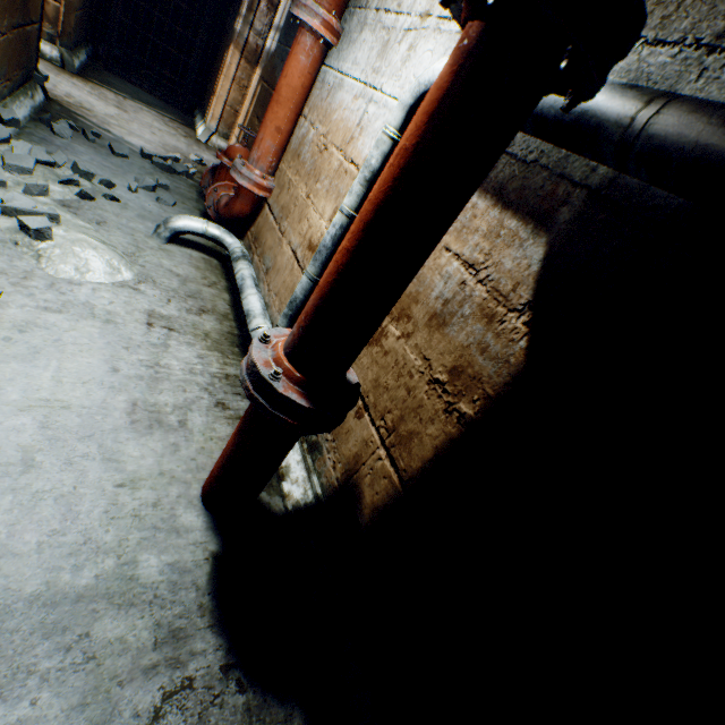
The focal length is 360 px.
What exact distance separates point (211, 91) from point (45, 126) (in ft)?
12.6

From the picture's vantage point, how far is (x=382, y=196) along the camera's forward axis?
859mm

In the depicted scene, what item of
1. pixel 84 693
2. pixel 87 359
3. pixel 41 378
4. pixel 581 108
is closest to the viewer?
pixel 581 108

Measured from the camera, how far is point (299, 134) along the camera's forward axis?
2572 millimetres

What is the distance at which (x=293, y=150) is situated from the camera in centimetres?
260

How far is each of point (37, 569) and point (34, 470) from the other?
1.11 feet

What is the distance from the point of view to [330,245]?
1616mm

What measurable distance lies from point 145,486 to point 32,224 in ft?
5.41

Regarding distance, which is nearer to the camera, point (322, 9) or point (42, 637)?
point (42, 637)

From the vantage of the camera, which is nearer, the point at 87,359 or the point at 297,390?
the point at 297,390

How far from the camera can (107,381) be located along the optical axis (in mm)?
1630

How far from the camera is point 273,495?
5.43 ft

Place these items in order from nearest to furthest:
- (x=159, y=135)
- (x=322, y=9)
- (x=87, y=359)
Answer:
(x=87, y=359) → (x=322, y=9) → (x=159, y=135)

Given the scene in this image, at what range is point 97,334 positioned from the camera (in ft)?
5.89

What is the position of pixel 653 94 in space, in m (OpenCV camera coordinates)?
(0.57, -0.53, 0.71)

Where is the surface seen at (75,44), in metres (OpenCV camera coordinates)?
(-3.83, -4.24, 4.84)

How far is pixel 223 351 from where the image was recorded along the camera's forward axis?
2.21 meters

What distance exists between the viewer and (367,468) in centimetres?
139

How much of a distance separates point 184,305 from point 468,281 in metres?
1.90

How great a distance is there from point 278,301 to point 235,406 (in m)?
0.76

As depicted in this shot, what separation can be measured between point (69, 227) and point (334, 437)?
2.11 metres

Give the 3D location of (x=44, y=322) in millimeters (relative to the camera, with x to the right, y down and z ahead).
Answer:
(-1474, -187, 1682)

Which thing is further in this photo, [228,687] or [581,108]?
[228,687]
